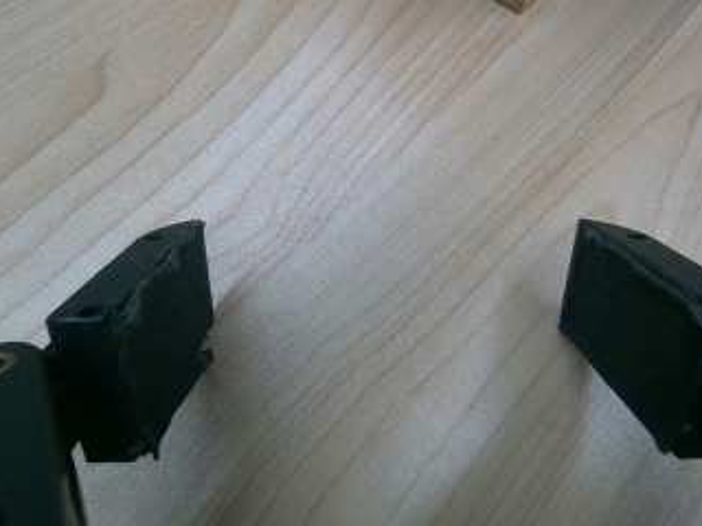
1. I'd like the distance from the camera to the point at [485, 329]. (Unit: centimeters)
around 10.1 centimeters
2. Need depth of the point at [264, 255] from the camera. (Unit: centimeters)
around 10.8 centimeters
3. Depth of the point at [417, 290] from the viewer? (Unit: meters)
around 0.105 meters
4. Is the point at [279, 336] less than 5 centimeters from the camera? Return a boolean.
false
